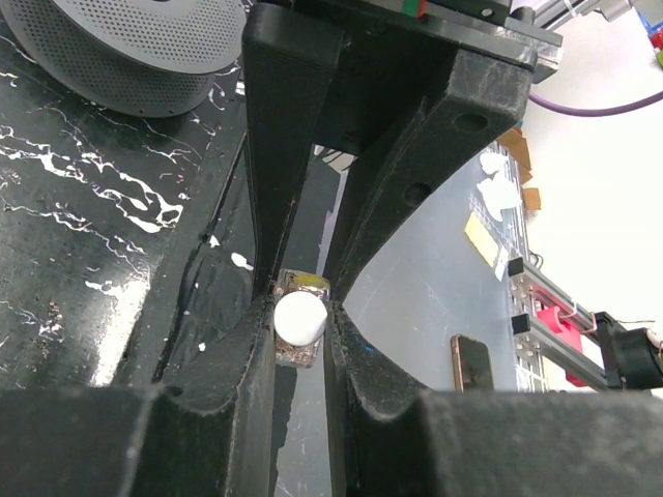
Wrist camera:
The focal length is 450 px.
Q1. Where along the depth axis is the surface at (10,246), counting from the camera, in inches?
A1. 11.3

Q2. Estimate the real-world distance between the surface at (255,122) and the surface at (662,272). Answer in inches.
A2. 100.1

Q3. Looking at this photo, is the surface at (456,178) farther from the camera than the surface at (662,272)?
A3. no

